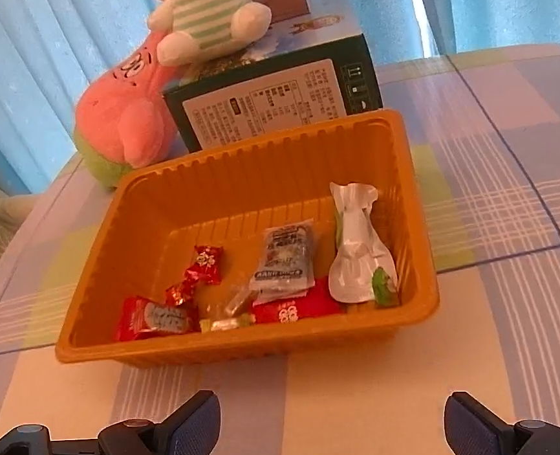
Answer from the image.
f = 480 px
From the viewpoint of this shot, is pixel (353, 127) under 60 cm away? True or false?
true
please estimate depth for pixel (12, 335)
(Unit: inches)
It's about 18.2 in away.
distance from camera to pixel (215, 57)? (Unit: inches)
It's 18.4 in away.
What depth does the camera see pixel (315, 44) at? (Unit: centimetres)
Around 42.6 cm.
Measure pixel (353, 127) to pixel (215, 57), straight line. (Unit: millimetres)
Roughly 169 mm.
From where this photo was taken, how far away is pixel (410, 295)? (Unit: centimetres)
The camera is 27.6 cm from pixel (410, 295).
